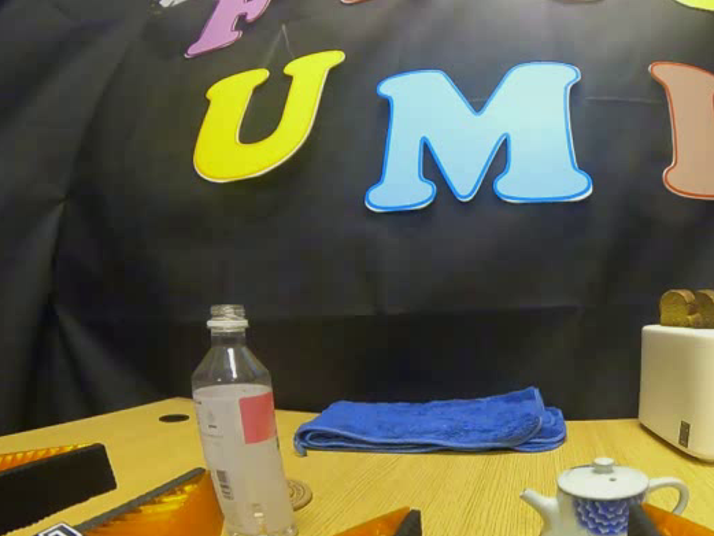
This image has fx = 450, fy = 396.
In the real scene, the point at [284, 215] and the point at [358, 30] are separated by 0.478 m, point to point.
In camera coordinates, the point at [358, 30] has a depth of 0.817 m.
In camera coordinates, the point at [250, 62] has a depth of 0.866 m.
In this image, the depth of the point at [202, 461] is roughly 0.465 m.
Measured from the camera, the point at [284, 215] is 0.741 m away.
